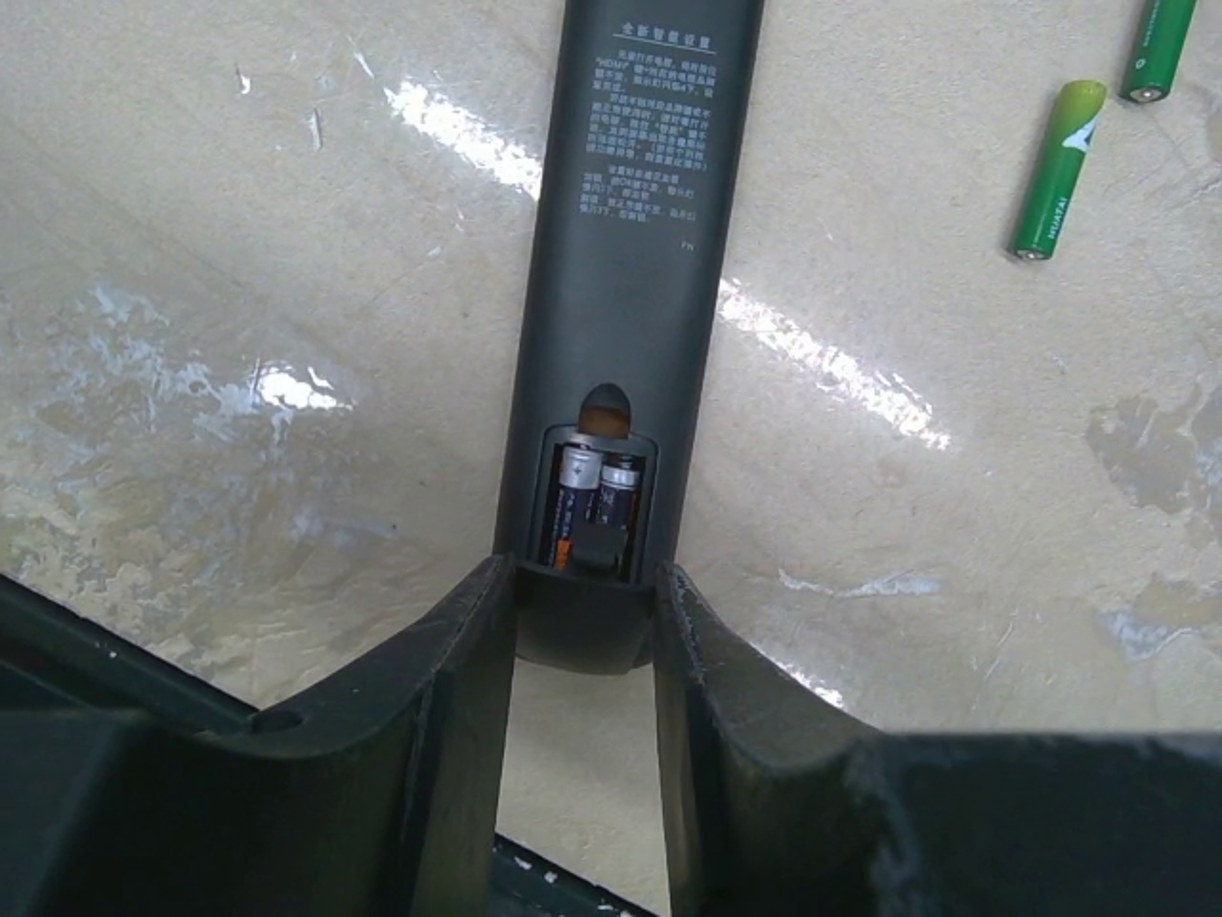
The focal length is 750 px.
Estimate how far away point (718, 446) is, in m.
0.20
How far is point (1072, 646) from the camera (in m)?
0.21
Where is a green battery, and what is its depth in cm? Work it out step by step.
Location: (1079, 104)
Edge pixels: (1028, 258), (1086, 80)
Size in the image = sqrt((1086 - 1028)^2 + (258 - 80)^2) = 187 px
Real size: about 4.4 cm
Distance = focal length * real size / size in the image = 750 * 4.4 / 187 = 17.6 cm
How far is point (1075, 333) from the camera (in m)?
0.20
